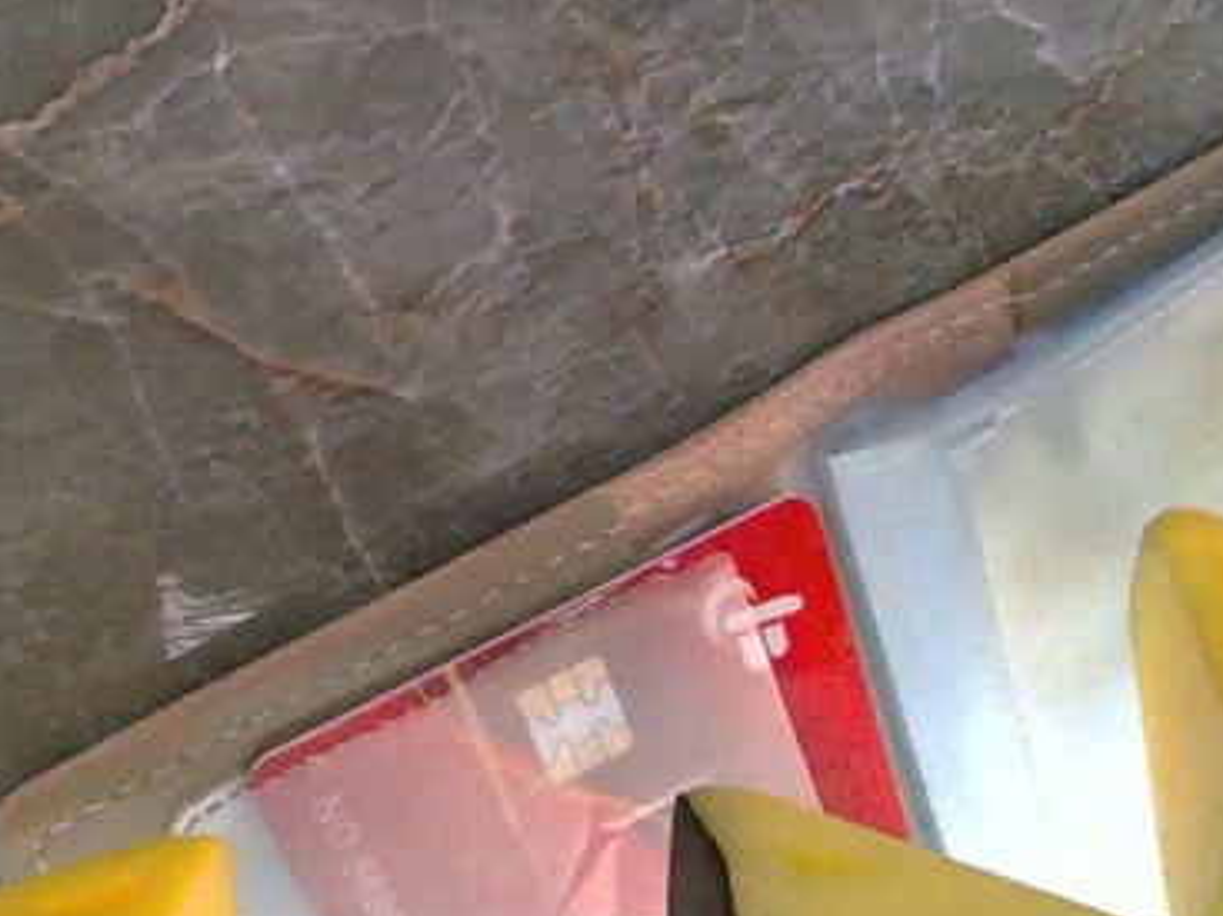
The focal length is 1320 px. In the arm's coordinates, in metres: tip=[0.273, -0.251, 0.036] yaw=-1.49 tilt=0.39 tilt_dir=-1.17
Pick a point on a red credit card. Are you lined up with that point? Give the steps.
Red credit card: at (468, 827)
Where the gripper would land: (372, 721)
Error right in the picture ≈ 0.008 m
Error up in the picture ≈ -0.013 m
Picture right, in the arm's axes = (cos(yaw), sin(yaw)) = (cos(-1.49), sin(-1.49)) = (0.081, -0.997)
Picture up, in the arm's axes = (-sin(yaw), cos(yaw)) = (0.997, 0.081)
Move = error right × picture right + error up × picture up = 0.008 × (0.081, -0.997) + (-0.013) × (0.997, 0.081) = (-0.012, -0.009) m
New position = tip + move = (0.273, -0.251) + (-0.012, -0.009) = (0.261, -0.260) m
Length of the move = √((-0.012)² + (-0.009)²) = 0.015 m
Lined up (within 0.02 m)? 0.015 < 0.02, so yes
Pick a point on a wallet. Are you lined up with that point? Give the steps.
Wallet: at (978, 444)
Where the gripper would land: (372, 721)
Error right in the picture ≈ 0.059 m
Error up in the picture ≈ 0.016 m
Picture right, in the arm's axes = (cos(yaw), sin(yaw)) = (cos(-1.49), sin(-1.49)) = (0.081, -0.997)
Picture up, in the arm's axes = (-sin(yaw), cos(yaw)) = (0.997, 0.081)
Move = error right × picture right + error up × picture up = 0.059 × (0.081, -0.997) + 0.016 × (0.997, 0.081) = (0.021, -0.058) m
New position = tip + move = (0.273, -0.251) + (0.021, -0.058) = (0.294, -0.309) m
Length of the move = √(0.021² + (-0.058)²) = 0.062 m
Lined up (within 0.02 m)? 0.062 ≥ 0.02, so no
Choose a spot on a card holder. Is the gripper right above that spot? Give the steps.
Card holder: at (164, 767)
Where the gripper would land: (372, 721)
Error right in the picture ≈ -0.017 m
Error up in the picture ≈ -0.004 m
Picture right, in the arm's axes = (cos(yaw), sin(yaw)) = (cos(-1.49), sin(-1.49)) = (0.081, -0.997)
Picture up, in the arm's axes = (-sin(yaw), cos(yaw)) = (0.997, 0.081)
Move = error right × picture right + error up × picture up = -0.017 × (0.081, -0.997) + (-0.004) × (0.997, 0.081) = (-0.005, 0.017) m
New position = tip + move = (0.273, -0.251) + (-0.005, 0.017) = (0.268, -0.234) m
Length of the move = √((-0.005)² + 0.017²) = 0.018 m
Lined up (within 0.02 m)? 0.018 < 0.02, so yes
